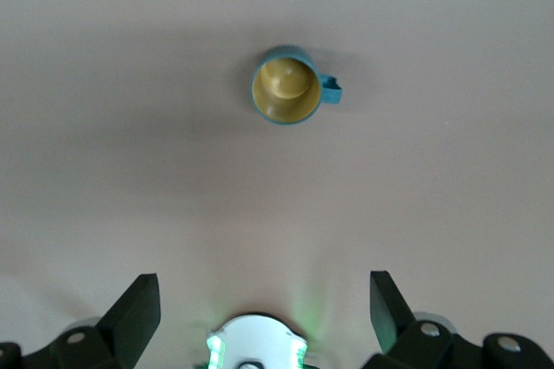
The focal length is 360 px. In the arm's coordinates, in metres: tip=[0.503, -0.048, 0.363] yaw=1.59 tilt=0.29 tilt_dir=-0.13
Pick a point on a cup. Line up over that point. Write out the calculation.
Cup: pixel (289, 88)
Going straight down, the gripper lands at: (289, 89)
Error right in the picture ≈ 0.000 m
Error up in the picture ≈ 0.002 m
Picture right, in the arm's axes = (cos(yaw), sin(yaw)) = (cos(1.59), sin(1.59)) = (-0.019, 1.000)
Picture up, in the arm's axes = (-sin(yaw), cos(yaw)) = (-1.000, -0.019)
Move = error right * picture right + error up * picture up = 0.000 * (-0.019, 1.000) + 0.002 * (-1.000, -0.019) = (-0.002, 0.000) m
Target = tip + move = (0.503, -0.048) + (-0.002, 0.000) = (0.501, -0.048) m
Distance to move = sqrt((-0.002)^2 + 0.000^2) = 0.002 m
Lined up already (within 0.02 m)? 0.002 < 0.02, so yes
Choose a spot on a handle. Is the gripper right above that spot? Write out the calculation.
Handle: pixel (333, 91)
Going straight down, the gripper lands at: (289, 89)
Error right in the picture ≈ 0.055 m
Error up in the picture ≈ 0.012 m
Picture right, in the arm's axes = (cos(yaw), sin(yaw)) = (cos(1.59), sin(1.59)) = (-0.019, 1.000)
Picture up, in the arm's axes = (-sin(yaw), cos(yaw)) = (-1.000, -0.019)
Move = error right * picture right + error up * picture up = 0.055 * (-0.019, 1.000) + 0.012 * (-1.000, -0.019) = (-0.013, 0.055) m
Target = tip + move = (0.503, -0.048) + (-0.013, 0.055) = (0.490, 0.007) m
Distance to move = sqrt((-0.013)^2 + 0.055^2) = 0.057 m
Lined up (within 0.02 m)? 0.057 >= 0.02, so no
